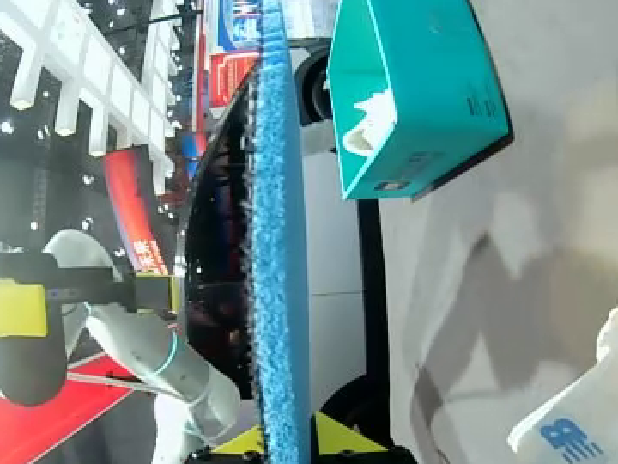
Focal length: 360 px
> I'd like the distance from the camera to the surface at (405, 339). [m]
0.781
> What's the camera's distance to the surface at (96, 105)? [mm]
6117
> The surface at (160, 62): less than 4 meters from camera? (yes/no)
No
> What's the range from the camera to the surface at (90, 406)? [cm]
495.4
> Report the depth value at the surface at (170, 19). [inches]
275.7
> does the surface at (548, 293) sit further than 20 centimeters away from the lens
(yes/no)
Yes
